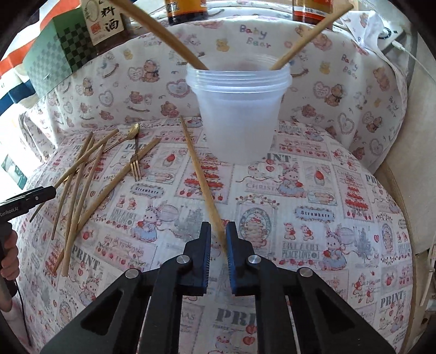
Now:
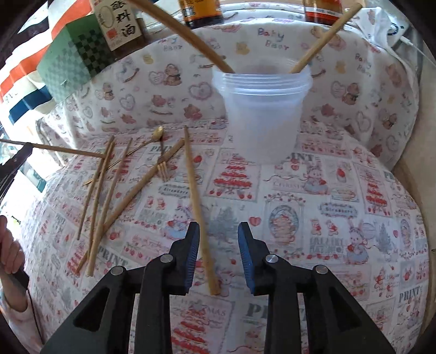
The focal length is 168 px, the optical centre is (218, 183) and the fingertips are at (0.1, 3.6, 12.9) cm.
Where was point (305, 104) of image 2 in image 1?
[284, 104]
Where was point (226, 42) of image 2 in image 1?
[207, 39]
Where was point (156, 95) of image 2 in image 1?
[134, 92]
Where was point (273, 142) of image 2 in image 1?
[247, 141]
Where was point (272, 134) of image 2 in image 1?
[247, 133]
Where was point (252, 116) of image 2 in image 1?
[226, 115]
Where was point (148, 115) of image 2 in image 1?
[125, 111]
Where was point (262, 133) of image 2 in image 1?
[236, 132]
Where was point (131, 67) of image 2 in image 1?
[111, 62]
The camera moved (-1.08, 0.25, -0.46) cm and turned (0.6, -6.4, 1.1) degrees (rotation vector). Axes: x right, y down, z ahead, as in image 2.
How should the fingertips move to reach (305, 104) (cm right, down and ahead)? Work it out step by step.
Match in image 1: (284, 104)
Lens distortion: too large to triangulate
Estimated depth ≈ 20.0 cm
Right of the camera ≈ 12.8 cm
Down from the camera ≈ -11.5 cm
From the fingertips = (right, down, depth) − fingertips = (12.8, -11.5, 20.0) − (0.1, 3.6, 12.9) = (12.7, -15.1, 7.1) cm
Between the fingers? no
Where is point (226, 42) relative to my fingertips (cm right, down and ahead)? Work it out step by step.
Match in image 1: (207, 39)
Lens distortion: too large to triangulate
Estimated depth ≈ 15.1 cm
Right of the camera ≈ 1.1 cm
Down from the camera ≈ -17.3 cm
From the fingertips = (right, down, depth) − fingertips = (1.1, -17.3, 15.1) − (0.1, 3.6, 12.9) = (1.0, -20.9, 2.2) cm
Between the fingers? no
